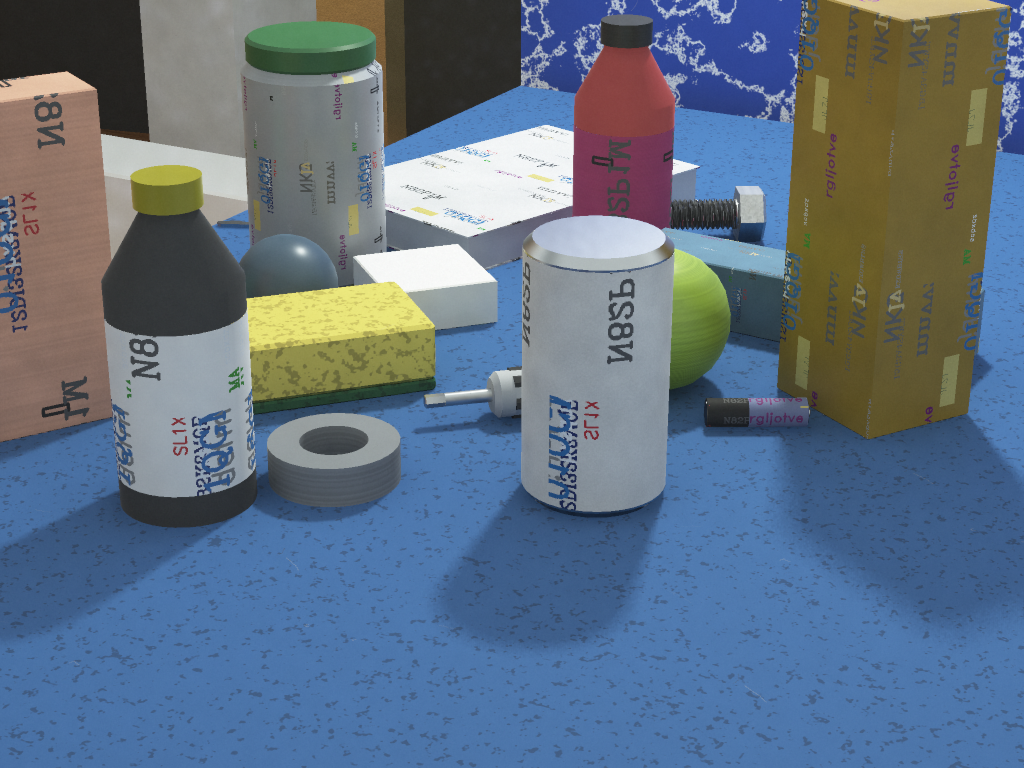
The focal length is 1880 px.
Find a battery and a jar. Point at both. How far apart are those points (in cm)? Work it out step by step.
Battery: at (756, 412), depth ≈ 91.7 cm
Jar: at (315, 138), depth ≈ 105.3 cm
Offset across the image ≈ 27.5 cm
Depth offset = 105.3 - 91.7 = 13.6 cm
Distance = √(offset across the image² + depth offset²) = √(27.5² + 13.6²) = 30.7 cm
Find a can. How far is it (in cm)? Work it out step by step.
Pixel: (595, 364)
Edges: (596, 517), (598, 216)
Span in the image = √((598 - 596)² + (517 - 216)²) = 301 px
True span ≈ 13.3 cm
Distance from the camera = focal length · true span / span in the image = 1880 · 13.3 / 301 = 83.1 cm
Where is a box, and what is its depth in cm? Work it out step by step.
Pixel: (890, 207)
Edges: (788, 211), (988, 223)
Span in the image = √((988 - 788)² + (223 - 211)²) = 200 px
True span ≈ 9.7 cm
Distance from the camera = focal length · true span / span in the image = 1880 · 9.7 / 200 = 91.2 cm
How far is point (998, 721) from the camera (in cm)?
68.7
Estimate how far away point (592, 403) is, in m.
0.809
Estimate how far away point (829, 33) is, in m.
0.877
